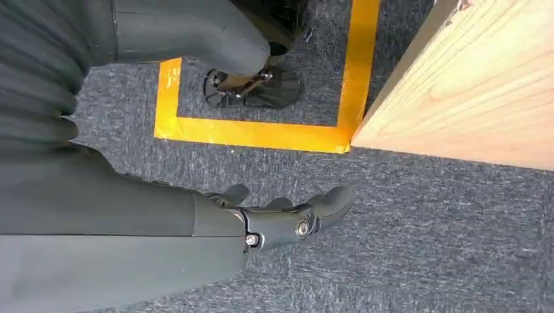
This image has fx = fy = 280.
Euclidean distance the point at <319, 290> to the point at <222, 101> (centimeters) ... 46.2
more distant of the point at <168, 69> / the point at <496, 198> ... point at <168, 69>
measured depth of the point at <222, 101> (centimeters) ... 62.4
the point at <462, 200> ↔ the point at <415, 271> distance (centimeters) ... 17.4
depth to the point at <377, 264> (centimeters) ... 58.8
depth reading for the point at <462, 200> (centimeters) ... 56.6
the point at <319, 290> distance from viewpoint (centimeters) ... 60.3
